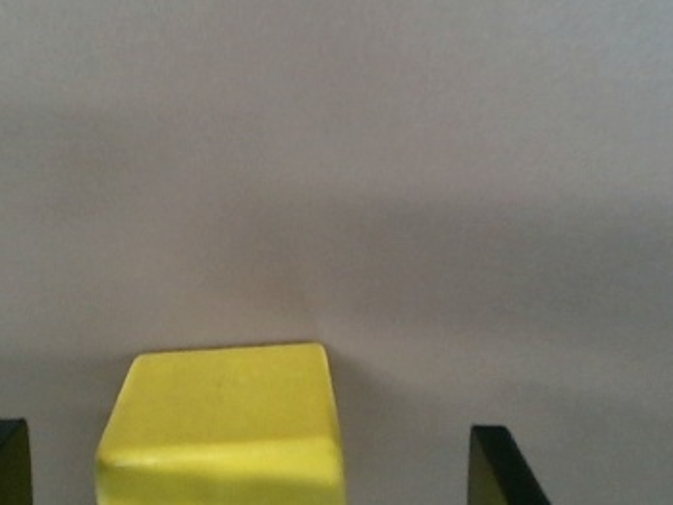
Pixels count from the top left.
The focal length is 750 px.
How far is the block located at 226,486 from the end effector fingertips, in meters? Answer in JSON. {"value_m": 0.018}
